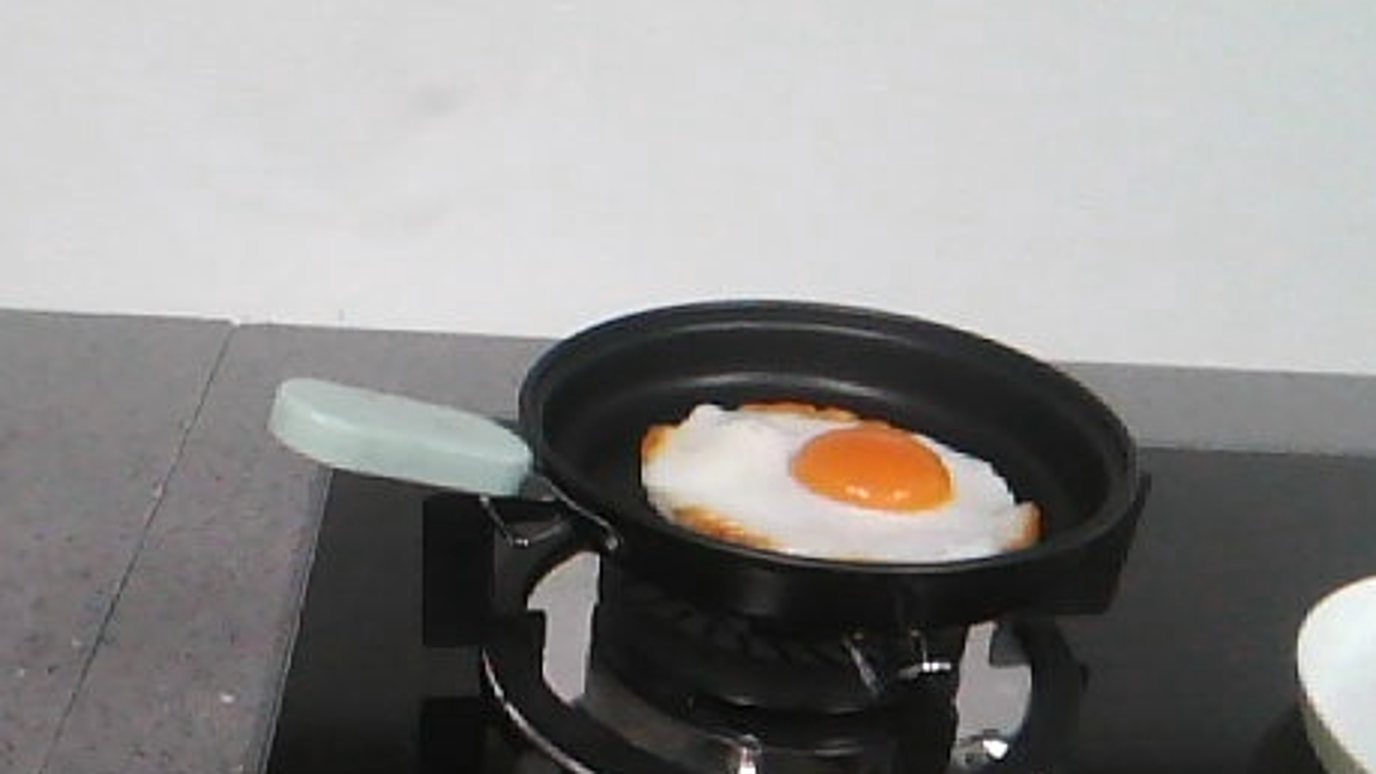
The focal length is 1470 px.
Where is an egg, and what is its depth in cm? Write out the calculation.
Pixel: (807, 481)
Endpoints: (644, 464), (1016, 502)
Apparent span = sqrt((1016 - 644)^2 + (502 - 464)^2) = 374 px
Physical span ≈ 10.2 cm
Depth = focal length * physical span / apparent span = 1470 * 10.2 / 374 = 40.1 cm
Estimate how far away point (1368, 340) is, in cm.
69.7
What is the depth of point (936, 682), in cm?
35.2
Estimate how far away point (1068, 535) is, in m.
0.355
